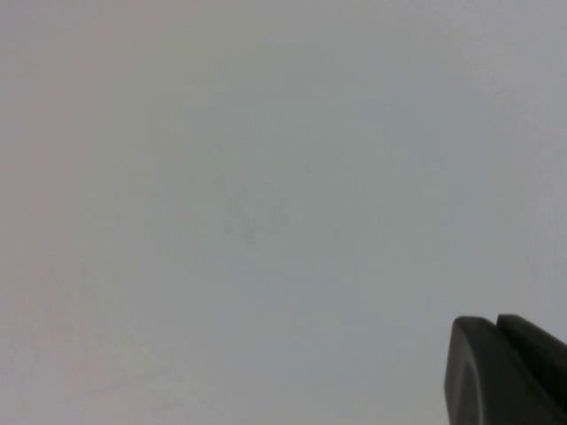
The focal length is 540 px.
Query: Depth estimate for the spot at pixel 539,404, please. Give it in centimetres. Just the number.
Result: 7.8
Query: Depth estimate for the spot at pixel 509,398, please. Give it in centimetres. Just the number.
Result: 7.9
Query: Am I right that the spot at pixel 494,82 is closer to the camera than the spot at pixel 493,361, or not? (Y/N)
Result: N
